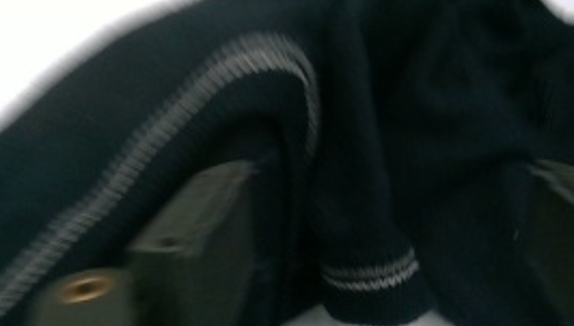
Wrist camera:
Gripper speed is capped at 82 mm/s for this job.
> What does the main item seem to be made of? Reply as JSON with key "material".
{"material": "knitted fabric"}
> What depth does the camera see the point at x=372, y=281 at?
15.2 cm
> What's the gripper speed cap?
The gripper speed is capped at 82 mm/s.
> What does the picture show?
A blurry close-up of dark fabric with pale stitched-looking lines, lying on a white surface with gripper parts at the edges.
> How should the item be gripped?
Gently pinch a fold.
